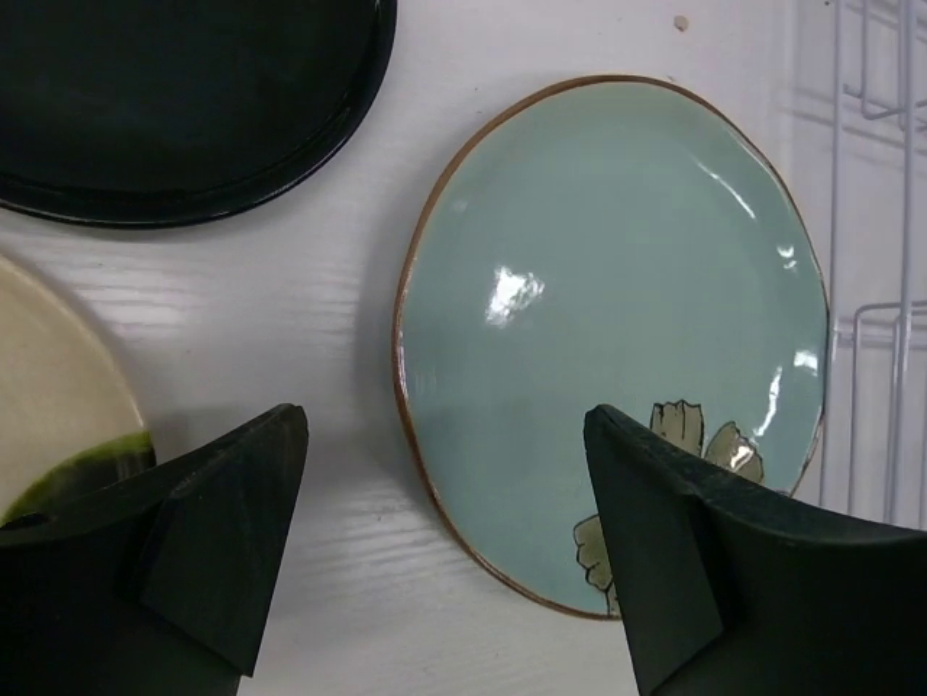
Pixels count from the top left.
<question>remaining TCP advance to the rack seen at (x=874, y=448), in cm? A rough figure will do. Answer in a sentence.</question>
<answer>Depth-wise, along the approach, the rack seen at (x=874, y=448) lies in front of the fingers by 6 cm.</answer>
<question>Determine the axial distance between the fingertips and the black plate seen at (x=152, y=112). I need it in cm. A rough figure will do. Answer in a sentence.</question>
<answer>Depth-wise, along the approach, the black plate seen at (x=152, y=112) lies in front of the fingers by 6 cm.</answer>
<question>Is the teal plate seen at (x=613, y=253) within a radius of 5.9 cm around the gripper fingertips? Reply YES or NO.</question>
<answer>NO</answer>
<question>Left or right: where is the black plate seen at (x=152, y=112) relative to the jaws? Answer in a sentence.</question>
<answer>Compared with the jaws, the black plate seen at (x=152, y=112) is off to the left.</answer>
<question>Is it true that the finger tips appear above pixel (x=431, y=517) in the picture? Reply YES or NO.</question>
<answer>YES.</answer>
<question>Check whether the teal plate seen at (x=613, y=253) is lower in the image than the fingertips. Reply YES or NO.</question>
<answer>NO.</answer>
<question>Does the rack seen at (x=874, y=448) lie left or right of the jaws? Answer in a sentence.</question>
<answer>Relative to my fingers, the rack seen at (x=874, y=448) is on my right.</answer>
